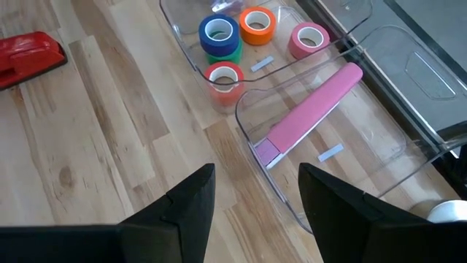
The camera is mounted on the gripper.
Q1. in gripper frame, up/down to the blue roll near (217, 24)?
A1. 8.2cm up

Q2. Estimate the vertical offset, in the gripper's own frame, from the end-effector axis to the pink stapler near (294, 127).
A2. 4.3cm down

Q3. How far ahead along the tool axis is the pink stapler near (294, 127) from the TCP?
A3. 18.2cm

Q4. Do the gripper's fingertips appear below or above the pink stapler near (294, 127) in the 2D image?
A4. below

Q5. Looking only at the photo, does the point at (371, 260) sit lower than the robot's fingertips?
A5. yes

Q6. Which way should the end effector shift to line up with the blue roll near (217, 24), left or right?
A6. left

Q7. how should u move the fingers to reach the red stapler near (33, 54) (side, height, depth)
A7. 31.3cm left, 4.0cm up and 27.1cm forward

